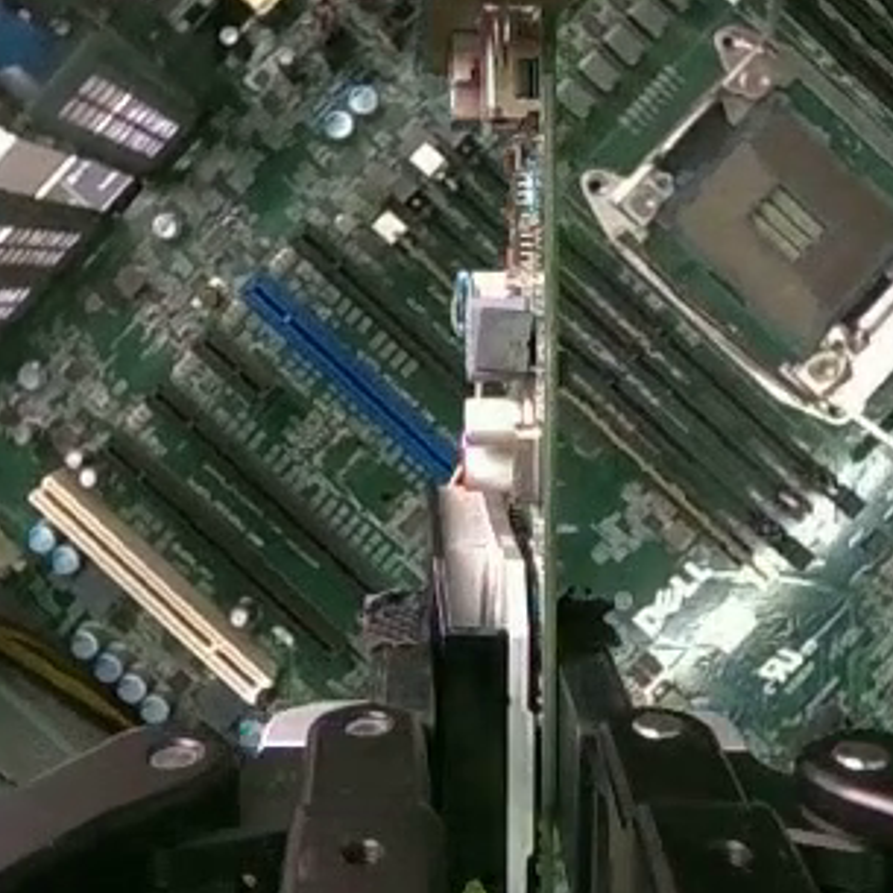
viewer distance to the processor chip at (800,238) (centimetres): 33
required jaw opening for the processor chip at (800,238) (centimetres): 6
